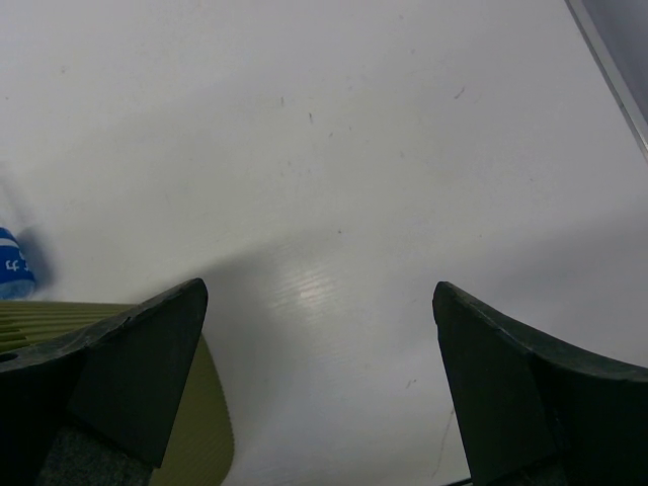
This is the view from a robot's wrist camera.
What is the Euclidean distance between the point at (623, 272) and the point at (220, 231) in cm? Reply in plain English.
Somewhere around 37.5 cm.
From this vantage point, how far off is the point at (347, 229) in cm? Reply in plain English.
38.6 cm, roughly.
With the point at (311, 324) as zero, what's the depth of the point at (63, 103) in cm? Reply in plain English.
About 7.2 cm further away.
Check whether the distance from the camera to the point at (574, 24) exceeds 20 cm.
Yes
distance camera the point at (182, 116)
Give it in cm. Reply in plain English.
42.7 cm, roughly.
how far away is the point at (623, 272) from the camera in this shot
Give it in cm. Reply in plain English.
Maybe 34.1 cm.
For the log: distance between the point at (182, 116) and the point at (63, 103) in cm? Reply in plain English.
Just about 15.5 cm.
Find the depth of the point at (220, 231). Give it in cm. Reply in plain English.
I'd say 40.7 cm.
